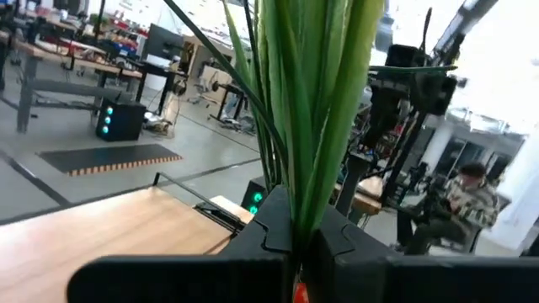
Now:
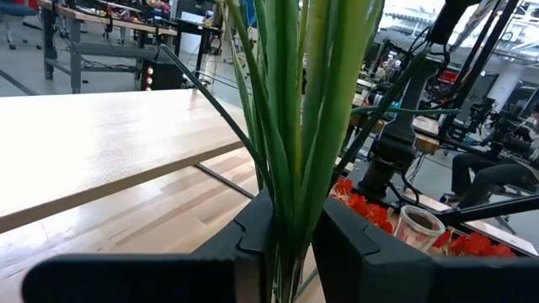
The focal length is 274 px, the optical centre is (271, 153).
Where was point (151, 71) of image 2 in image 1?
[110, 111]
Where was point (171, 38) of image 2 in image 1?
[135, 79]
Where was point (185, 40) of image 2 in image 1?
[150, 81]
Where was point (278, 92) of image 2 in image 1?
moved
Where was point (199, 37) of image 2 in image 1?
[164, 79]
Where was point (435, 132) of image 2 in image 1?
[379, 194]
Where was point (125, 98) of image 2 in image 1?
[86, 213]
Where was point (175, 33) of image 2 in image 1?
[140, 75]
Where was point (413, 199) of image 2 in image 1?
hidden
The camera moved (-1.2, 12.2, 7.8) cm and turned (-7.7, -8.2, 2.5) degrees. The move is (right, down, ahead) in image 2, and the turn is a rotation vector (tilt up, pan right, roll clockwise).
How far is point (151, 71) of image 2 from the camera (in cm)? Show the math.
Same point in image 1: (110, 111)
Lens distortion: small
Corrected for the turn = (110, 111) rotated by (7.7, 8.2, -2.5) degrees = (153, 83)
Disparity in y = 83 - 71 = 12 px
Pixels from centre = 83 - 153 = -70 px
Depth = (focal length * move down - pixels from centre * move ahead) / disparity = (274 * 12.2 - (-70) * 7.8) / 12 = (3342.8 - (-546)) / 12 = 3888.8 / 12 = 324.1 cm
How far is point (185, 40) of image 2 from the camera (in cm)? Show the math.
Same point in image 1: (150, 81)
Lens distortion: small
Corrected for the turn = (150, 81) rotated by (7.7, 8.2, -2.5) degrees = (187, 49)
Disparity in y = 49 - 40 = 9 px, too small to triangulate
Depth ≈ 448.5 cm
